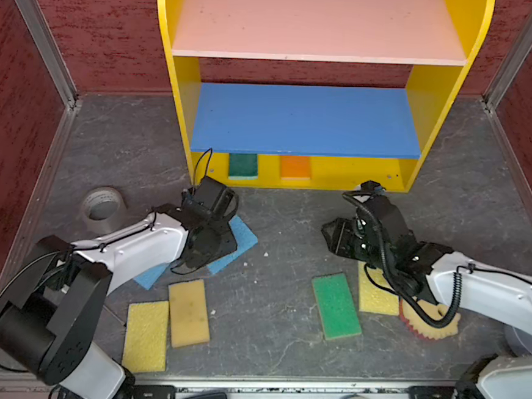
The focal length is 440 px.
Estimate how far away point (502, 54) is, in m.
1.177
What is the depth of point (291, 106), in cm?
104.5
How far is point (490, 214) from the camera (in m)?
1.010
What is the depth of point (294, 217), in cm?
99.6
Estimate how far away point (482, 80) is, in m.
1.231
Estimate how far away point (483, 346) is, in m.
0.826
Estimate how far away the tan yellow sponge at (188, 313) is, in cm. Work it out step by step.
Physical size ≈ 11.6 cm
Edge pixels: (186, 281), (191, 345)
Size in pixels = √((191 − 186)² + (345 − 281)²) = 64 px
Distance = focal length × physical size / size in pixels = 440 × 11.6 / 64 = 79.8 cm
